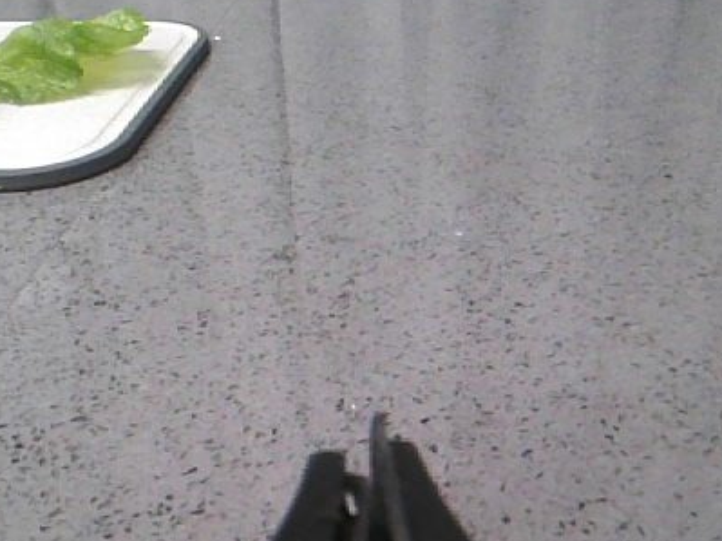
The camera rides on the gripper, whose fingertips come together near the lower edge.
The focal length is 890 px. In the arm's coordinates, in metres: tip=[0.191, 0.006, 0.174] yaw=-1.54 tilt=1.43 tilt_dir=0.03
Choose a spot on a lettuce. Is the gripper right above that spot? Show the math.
Lettuce: pixel (2, 62)
Where the gripper would land: below the picture
Error right in the picture ≈ -0.180 m
Error up in the picture ≈ 0.360 m
Picture right, in the arm's axes = (cos(yaw), sin(yaw)) = (cos(-1.54), sin(-1.54)) = (0.031, -1.000)
Picture up, in the arm's axes = (-sin(yaw), cos(yaw)) = (1.000, 0.031)
Move = error right × picture right + error up × picture up = -0.180 × (0.031, -1.000) + 0.360 × (1.000, 0.031) = (0.354, 0.191) m
Goal = tip + move = (0.191, 0.006) + (0.354, 0.191) = (0.545, 0.197) m
Distance to move = √(0.354² + 0.191²) = 0.402 m
Lined up (within 0.02 m)? 0.402 ≥ 0.02, so no
